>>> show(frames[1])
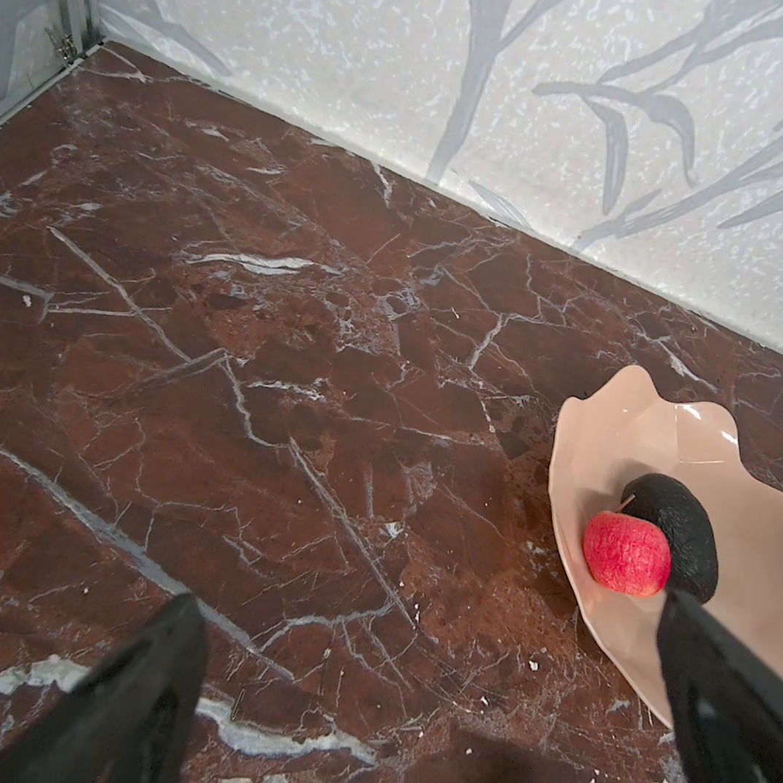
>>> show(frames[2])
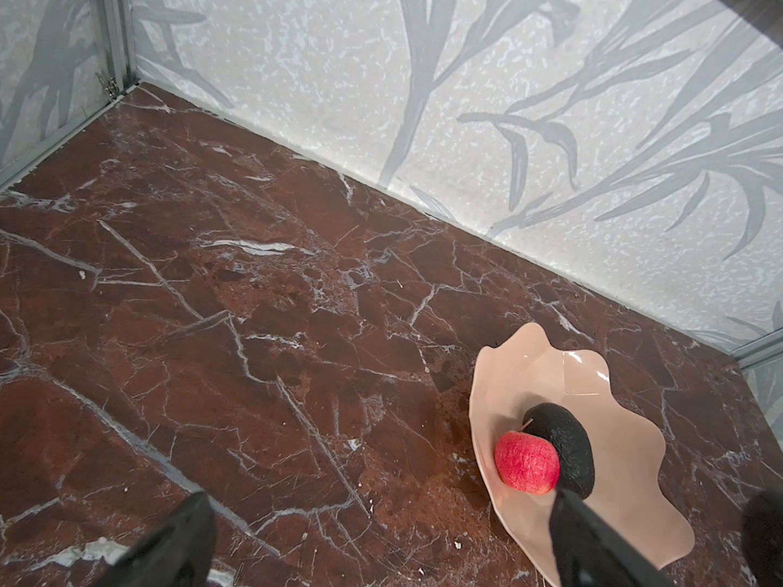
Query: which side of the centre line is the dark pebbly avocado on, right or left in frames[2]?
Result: Right
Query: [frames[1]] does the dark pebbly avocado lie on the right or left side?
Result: Right
